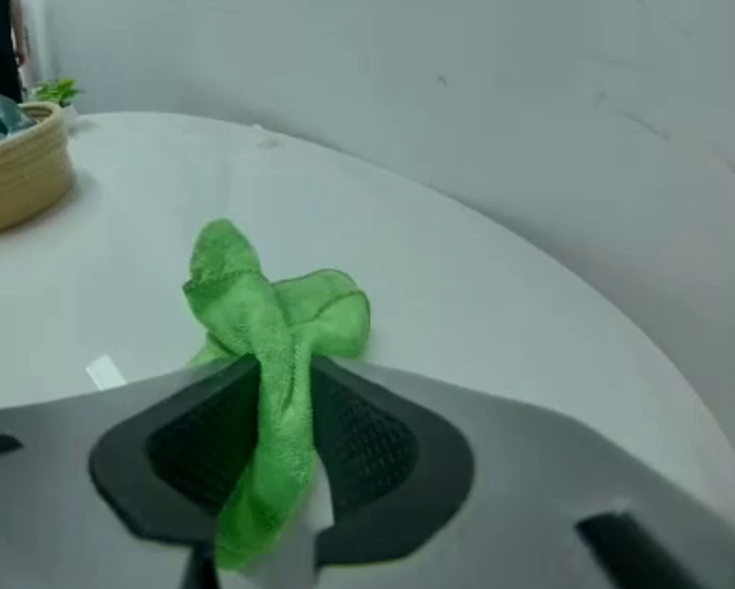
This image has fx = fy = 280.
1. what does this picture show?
a gripper with black fingers is holding a green cloth over a round white table.
2. what depth is the cloth at <269, 347> at
[cm] Tell me briefly.
Roughly 11.2 cm.
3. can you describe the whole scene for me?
a gripper is pinching a crumpled green cloth above a white table with a curved edge. a tan woven basket and a small leafy plant sit off to the left, and a plain pale wall with a few scuffs is behind the table. part of a person or dark clothing is just visible at the top left.
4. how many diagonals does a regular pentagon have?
a regular pentagon has five diagonals.
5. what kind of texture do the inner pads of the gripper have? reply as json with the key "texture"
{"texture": "bumpy grid-like pattern"}
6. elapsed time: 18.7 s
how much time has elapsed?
18.7 seconds
7. between point <295, 184> and point <247, 284> which is further from camera
Tell me briefly.
Point <295, 184>.
8. Find the distance between the tabletop at <60, 310> and the camera. [cm] Answer in a sentence.
The depth is 11.2 cm.
9. I need the actual distance from the tabletop at <60, 310> to the cloth at <269, 347>, not the on-screen one. [cm] Tell me briefly.
roughly 14.8 cm
